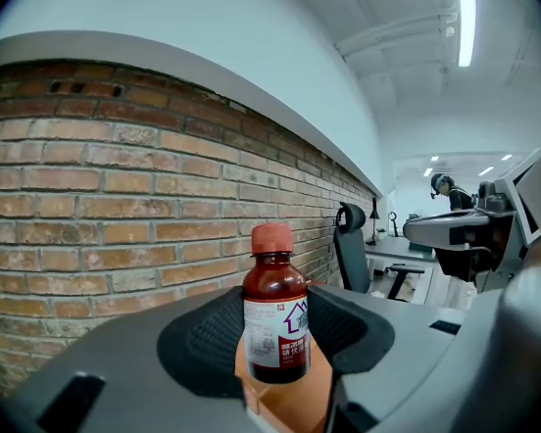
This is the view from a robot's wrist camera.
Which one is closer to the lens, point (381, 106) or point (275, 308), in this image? point (275, 308)
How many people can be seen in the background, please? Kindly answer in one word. One
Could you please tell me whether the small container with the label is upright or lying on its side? It is standing upright.
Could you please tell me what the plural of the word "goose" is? Geese
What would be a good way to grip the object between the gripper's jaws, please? Gently around its middle, keeping it vertical.
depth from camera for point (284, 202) 59.7 cm
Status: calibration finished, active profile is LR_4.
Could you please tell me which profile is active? The active profile is LR_4.
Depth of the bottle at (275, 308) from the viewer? 7.9 cm
